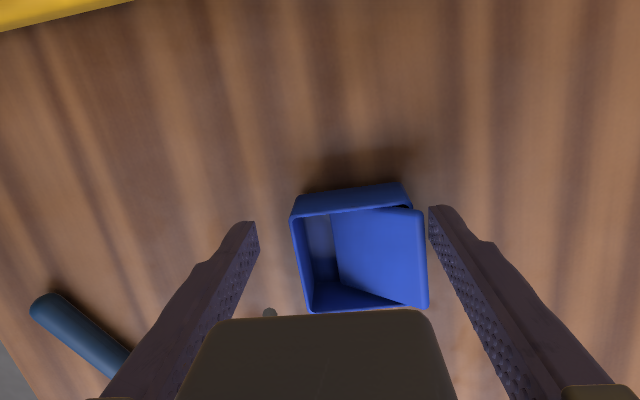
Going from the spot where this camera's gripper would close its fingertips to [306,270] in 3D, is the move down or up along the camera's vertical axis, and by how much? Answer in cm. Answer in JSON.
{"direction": "down", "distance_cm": 2.4}

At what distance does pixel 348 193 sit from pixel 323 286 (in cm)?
6.2

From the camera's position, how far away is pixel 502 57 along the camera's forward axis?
16.6cm

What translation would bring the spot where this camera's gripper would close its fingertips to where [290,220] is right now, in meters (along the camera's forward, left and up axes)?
(0.002, 0.024, 0.004)

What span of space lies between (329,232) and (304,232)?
0.56 inches

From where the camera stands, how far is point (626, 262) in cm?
20.0

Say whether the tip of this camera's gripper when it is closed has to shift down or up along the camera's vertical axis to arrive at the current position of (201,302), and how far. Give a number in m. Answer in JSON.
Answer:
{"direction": "down", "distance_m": 0.018}

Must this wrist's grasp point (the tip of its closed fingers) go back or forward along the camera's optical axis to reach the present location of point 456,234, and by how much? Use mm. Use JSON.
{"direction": "back", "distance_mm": 36}

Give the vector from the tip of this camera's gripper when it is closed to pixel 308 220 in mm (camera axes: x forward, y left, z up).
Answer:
(32, 17, 2)

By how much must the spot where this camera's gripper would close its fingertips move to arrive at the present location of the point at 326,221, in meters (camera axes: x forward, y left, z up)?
(0.031, 0.006, 0.002)

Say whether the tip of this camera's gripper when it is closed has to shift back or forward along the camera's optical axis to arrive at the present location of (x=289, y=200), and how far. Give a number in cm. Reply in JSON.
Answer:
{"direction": "forward", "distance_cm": 3.1}

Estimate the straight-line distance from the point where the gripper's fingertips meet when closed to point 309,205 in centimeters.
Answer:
2.1

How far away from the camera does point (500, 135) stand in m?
0.179

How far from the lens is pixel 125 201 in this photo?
0.205 meters

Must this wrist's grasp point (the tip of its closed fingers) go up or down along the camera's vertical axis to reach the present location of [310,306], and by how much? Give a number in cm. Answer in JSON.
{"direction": "down", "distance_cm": 4.3}

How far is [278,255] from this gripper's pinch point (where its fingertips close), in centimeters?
6.0

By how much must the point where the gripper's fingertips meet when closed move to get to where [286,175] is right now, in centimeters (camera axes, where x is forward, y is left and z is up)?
(2.6, 2.9, 2.7)

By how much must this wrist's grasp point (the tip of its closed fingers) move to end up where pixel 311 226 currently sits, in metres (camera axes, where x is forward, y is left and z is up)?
(0.033, 0.015, -0.001)

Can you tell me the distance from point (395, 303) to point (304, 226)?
0.064 meters

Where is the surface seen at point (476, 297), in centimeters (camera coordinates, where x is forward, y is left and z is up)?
(10.4, -4.7, -2.9)
